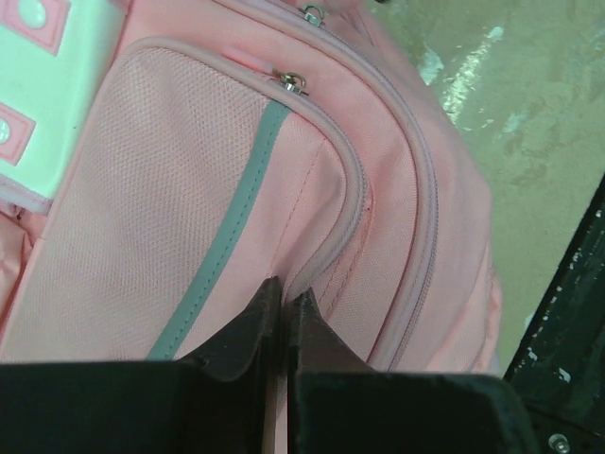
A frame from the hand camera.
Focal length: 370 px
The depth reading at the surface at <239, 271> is 151 mm.
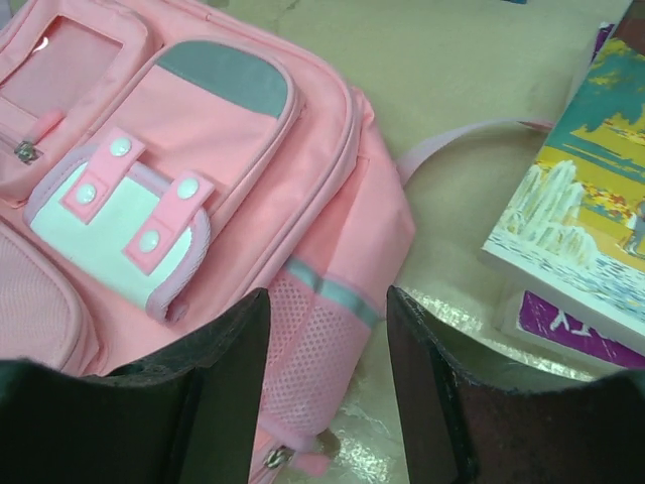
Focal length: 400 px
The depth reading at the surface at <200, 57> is 256 mm.
